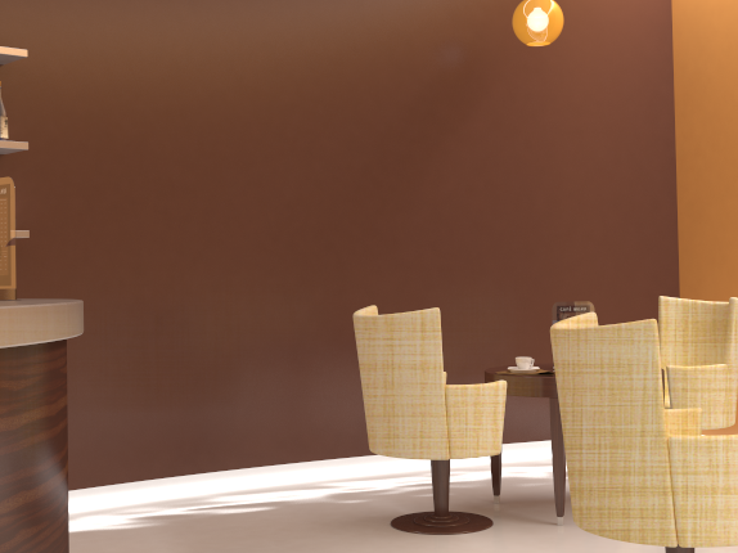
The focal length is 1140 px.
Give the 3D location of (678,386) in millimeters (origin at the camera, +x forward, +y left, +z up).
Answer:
(5795, -1562, -554)

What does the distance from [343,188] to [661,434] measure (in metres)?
3.67

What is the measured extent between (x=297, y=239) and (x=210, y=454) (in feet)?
4.29

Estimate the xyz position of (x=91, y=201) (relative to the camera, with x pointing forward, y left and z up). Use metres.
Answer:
(5.90, 1.44, 0.39)

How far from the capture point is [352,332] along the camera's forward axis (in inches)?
265

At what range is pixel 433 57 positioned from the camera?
275 inches

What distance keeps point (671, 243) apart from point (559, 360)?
4.25 m

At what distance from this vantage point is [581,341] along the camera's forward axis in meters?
3.47

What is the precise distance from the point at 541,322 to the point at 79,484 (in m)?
3.04

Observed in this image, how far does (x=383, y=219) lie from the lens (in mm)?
6839

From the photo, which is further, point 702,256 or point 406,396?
point 702,256

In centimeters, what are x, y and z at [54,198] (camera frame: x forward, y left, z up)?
(578, 160, 40)

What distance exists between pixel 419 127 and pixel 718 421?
2463 millimetres

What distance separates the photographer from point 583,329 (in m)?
3.46

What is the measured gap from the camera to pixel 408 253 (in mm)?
6909

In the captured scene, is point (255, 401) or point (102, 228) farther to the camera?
point (255, 401)

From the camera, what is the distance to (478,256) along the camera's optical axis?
7103 millimetres

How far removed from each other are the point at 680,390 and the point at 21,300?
11.3ft

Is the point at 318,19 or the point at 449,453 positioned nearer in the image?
the point at 449,453

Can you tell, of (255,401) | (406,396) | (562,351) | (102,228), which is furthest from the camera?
(255,401)

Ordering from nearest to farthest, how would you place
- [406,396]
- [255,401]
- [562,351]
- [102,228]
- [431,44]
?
1. [562,351]
2. [406,396]
3. [102,228]
4. [255,401]
5. [431,44]

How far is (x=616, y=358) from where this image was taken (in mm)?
3375

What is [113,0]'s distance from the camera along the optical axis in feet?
19.7
